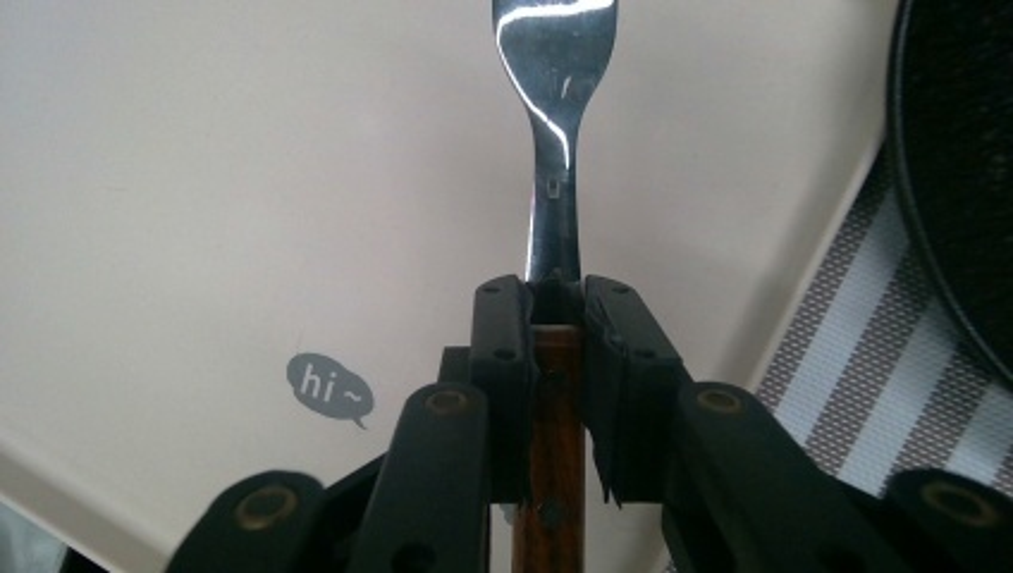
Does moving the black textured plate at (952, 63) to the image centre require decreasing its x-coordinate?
Yes
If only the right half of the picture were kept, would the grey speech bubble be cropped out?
Yes
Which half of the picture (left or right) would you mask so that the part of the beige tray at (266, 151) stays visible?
Right
